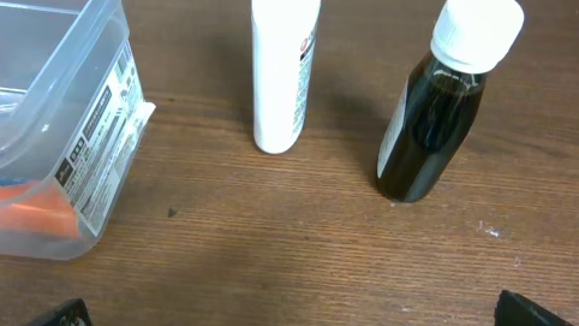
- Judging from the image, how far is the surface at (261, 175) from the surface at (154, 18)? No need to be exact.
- 18 centimetres
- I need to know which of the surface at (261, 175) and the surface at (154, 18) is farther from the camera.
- The surface at (154, 18)
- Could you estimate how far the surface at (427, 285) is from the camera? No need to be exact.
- 20 centimetres
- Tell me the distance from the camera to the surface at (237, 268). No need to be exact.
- 20 centimetres
